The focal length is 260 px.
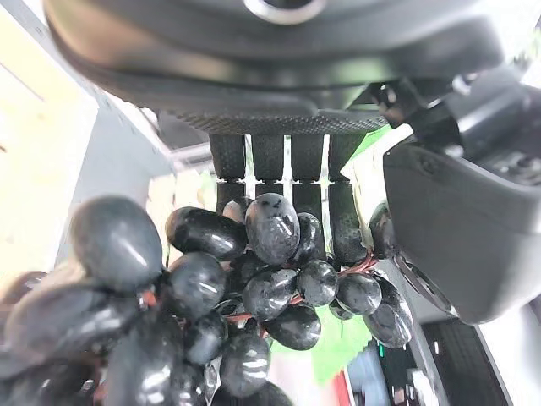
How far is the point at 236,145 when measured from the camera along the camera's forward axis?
11.3cm

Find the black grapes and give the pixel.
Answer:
(261, 287)

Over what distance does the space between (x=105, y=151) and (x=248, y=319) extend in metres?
0.658

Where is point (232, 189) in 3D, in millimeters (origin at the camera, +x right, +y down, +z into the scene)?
(-26, -12, 131)

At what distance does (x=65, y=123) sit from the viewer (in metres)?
0.363

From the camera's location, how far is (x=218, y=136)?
10.7cm

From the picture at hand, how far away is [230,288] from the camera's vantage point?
8.7 centimetres

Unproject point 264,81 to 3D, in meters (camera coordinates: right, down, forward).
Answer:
(-0.004, -0.027, 0.054)

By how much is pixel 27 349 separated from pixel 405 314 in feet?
0.379

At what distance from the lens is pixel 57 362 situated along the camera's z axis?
6.0 centimetres

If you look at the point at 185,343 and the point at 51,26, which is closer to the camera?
the point at 51,26

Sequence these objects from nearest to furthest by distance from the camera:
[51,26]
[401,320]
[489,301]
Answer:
[51,26] → [489,301] → [401,320]

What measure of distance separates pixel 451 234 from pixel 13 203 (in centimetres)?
45.1

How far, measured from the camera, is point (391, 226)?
0.093 metres

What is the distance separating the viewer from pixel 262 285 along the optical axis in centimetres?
8.3

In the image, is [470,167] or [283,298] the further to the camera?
[283,298]

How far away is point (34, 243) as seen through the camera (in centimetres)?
28.4

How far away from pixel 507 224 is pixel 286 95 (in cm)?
5.9
